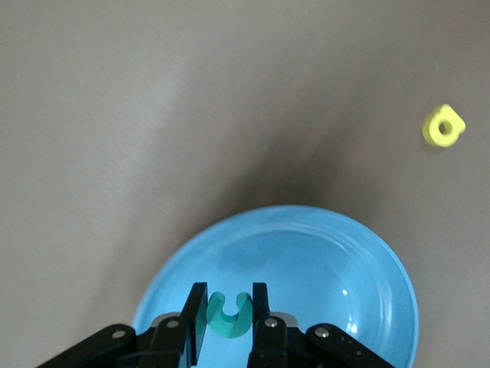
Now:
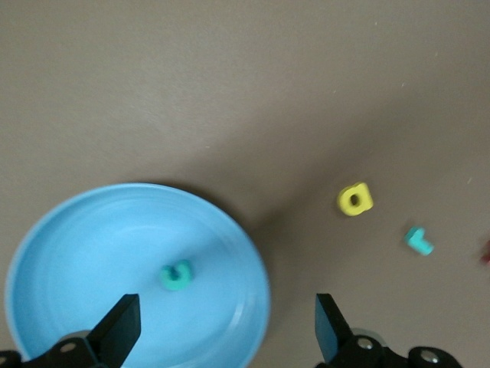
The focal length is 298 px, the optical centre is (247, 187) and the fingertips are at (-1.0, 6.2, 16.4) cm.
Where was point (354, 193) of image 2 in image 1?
[440, 120]
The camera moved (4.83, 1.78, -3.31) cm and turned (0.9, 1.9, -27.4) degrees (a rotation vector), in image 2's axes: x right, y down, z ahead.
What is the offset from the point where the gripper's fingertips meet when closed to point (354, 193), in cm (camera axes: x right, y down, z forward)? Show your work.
Same point in image 1: (440, 120)
Lens distortion: small
With the camera's turn undone = (440, 120) rotated by (-0.9, -1.9, 27.4) degrees = (434, 218)
Disparity in x = 434 - 354 = 80 px
Pixels from centre = 434 - 247 = 187 px
Depth = (focal length * move right - pixels from centre * move ahead) / disparity = (298 * 4.83 - 187 * (-3.31)) / 80 = (1439.34 - (-618.97)) / 80 = 2058.31 / 80 = 25.7 cm
Right of the camera = (x - centre x) * depth / focal length = (354 - 247) * 25.7 / 298 = 9.2 cm
Down from the camera = (y - centre y) * depth / focal length = (193 - 187) * 25.7 / 298 = 0.5 cm
From the fingertips = (right, down, depth) - fingertips = (9.2, 0.5, 25.7) - (-1.0, 6.2, 16.4) = (10.2, -5.7, 9.3) cm
Between the fingers? no
